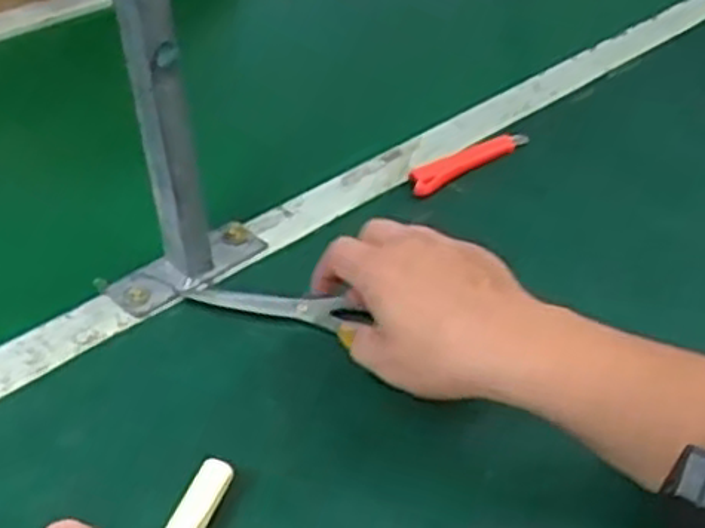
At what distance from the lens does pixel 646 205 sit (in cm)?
71.8

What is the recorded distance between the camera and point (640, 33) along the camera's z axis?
0.955m

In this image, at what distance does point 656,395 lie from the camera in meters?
0.446

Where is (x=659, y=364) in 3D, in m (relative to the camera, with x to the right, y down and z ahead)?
(0.153, 0.050, 0.454)

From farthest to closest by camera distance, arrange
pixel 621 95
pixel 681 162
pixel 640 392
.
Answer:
pixel 621 95, pixel 681 162, pixel 640 392

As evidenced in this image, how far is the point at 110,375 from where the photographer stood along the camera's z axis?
1.797 ft

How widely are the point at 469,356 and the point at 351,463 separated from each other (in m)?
0.103

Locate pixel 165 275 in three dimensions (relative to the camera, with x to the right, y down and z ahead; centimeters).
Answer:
(-12.5, 0.7, 62.3)

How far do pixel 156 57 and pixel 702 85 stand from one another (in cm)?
57.3

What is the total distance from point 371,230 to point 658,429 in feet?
0.628

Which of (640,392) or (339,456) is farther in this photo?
(339,456)

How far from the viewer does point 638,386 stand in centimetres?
44.7

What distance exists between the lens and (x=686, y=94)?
2.809 ft

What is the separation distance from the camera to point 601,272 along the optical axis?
67.7 centimetres

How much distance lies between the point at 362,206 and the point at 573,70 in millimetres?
312

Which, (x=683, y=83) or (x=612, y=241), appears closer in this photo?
(x=612, y=241)

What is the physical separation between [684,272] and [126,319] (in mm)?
398

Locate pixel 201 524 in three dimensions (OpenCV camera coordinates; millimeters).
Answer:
(-72, 124, 443)

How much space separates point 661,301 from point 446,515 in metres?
0.270

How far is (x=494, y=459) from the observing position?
511 millimetres

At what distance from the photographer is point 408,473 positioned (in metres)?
0.506

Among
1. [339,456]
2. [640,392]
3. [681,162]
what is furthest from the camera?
[681,162]

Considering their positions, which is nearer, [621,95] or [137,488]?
[137,488]
